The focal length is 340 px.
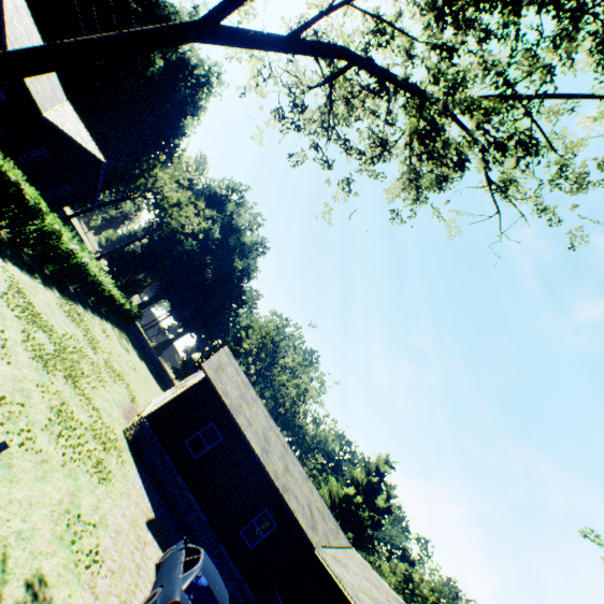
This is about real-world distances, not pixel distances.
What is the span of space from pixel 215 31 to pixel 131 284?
45418mm

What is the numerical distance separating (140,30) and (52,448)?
34.6ft

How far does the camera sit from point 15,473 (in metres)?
6.67

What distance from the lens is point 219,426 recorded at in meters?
17.2

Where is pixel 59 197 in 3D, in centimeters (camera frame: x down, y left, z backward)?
(-849, 1965, -2653)

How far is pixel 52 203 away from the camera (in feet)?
87.6

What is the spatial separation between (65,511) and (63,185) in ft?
86.1

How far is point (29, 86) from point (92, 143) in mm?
8400

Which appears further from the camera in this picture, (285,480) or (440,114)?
(285,480)

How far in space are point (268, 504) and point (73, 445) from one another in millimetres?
10660

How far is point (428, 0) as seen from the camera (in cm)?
1032

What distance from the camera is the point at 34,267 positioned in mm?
17785

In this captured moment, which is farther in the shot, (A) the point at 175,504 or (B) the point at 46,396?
(A) the point at 175,504

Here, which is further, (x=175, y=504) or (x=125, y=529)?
(x=175, y=504)

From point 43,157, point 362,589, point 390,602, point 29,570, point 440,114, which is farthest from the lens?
point 43,157

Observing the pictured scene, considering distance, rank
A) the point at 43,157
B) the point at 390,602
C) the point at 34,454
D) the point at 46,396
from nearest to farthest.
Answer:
the point at 34,454 → the point at 46,396 → the point at 390,602 → the point at 43,157

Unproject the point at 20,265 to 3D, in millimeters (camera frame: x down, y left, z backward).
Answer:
(-1693, 13148, -15353)

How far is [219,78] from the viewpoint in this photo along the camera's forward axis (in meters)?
68.7

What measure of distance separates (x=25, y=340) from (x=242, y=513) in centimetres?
1243

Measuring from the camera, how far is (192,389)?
17.1 m

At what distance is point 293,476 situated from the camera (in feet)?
65.5

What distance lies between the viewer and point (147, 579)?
9635 millimetres

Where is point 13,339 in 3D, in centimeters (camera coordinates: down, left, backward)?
(112, 880, -1008)
